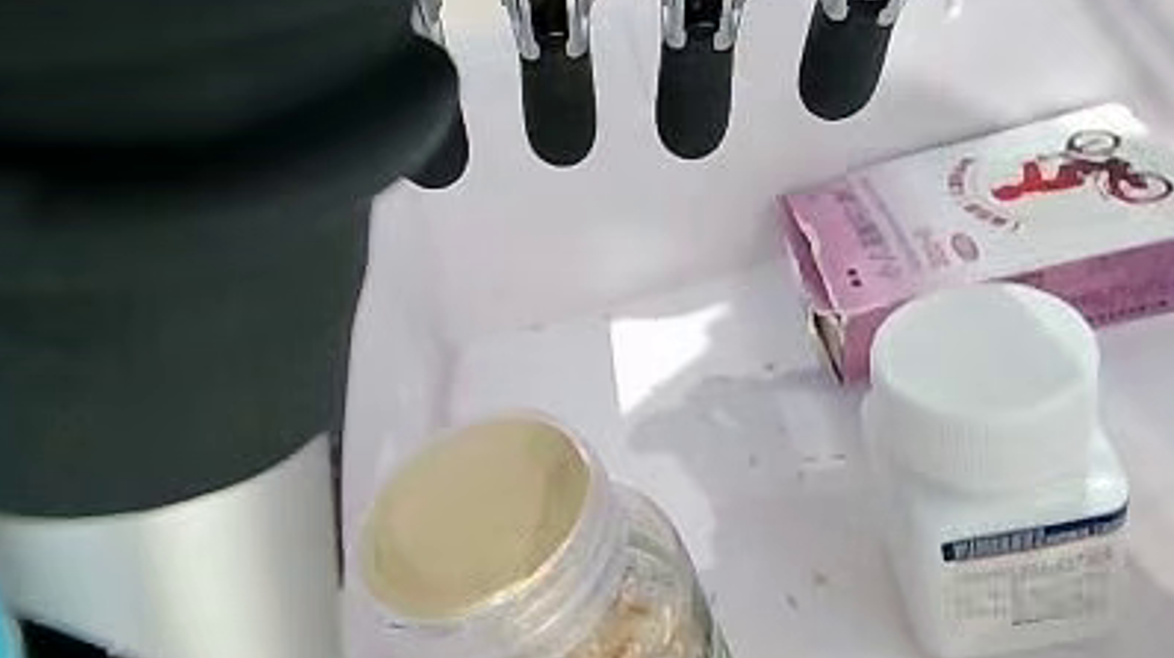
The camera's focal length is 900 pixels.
How wide is the white pill bottle from the gripper's point of view? In centimetres, please. Just the number. Answer: 4.1
Can I get the width of the tan lid? In centimetres, please. Just the number. Answer: 3.4
Which lies at a shorter distance from the camera: the white pill bottle or the pink box? Answer: white pill bottle
What does the white pill bottle measure lengthwise? In centimetres, please. Just the number. Answer: 7.5
